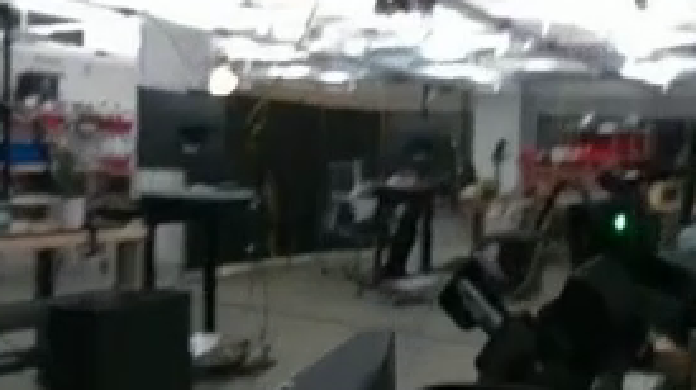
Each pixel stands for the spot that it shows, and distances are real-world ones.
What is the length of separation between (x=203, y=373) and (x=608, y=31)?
11.054 feet

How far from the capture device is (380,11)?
585.3 cm

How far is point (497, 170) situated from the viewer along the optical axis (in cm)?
571.5

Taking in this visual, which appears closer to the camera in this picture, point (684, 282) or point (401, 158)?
point (684, 282)

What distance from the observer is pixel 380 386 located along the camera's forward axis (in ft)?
0.294

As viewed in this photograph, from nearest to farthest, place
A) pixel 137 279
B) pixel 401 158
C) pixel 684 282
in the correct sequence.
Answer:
pixel 684 282
pixel 137 279
pixel 401 158

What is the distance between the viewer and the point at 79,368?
11.967 ft

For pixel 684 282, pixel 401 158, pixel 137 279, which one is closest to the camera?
pixel 684 282

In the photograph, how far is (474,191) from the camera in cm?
577.1

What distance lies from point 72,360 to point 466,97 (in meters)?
3.250

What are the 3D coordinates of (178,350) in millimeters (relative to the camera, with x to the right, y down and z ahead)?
(-765, 726, 3946)

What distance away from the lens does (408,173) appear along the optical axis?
591.0cm

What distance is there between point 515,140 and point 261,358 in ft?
7.534

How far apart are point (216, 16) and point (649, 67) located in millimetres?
2991

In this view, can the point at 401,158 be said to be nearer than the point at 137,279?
No

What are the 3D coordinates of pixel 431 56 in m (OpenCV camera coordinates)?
(0.611, -0.975, 5.841)

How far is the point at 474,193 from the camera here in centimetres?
576.8

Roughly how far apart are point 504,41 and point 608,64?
0.738 metres

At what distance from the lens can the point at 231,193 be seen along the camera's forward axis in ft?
15.643

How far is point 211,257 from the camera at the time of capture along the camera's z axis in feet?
15.888

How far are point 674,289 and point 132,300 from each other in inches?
136.60

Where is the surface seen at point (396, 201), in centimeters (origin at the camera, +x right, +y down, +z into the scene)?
(36.8, 4.8, 595.5)
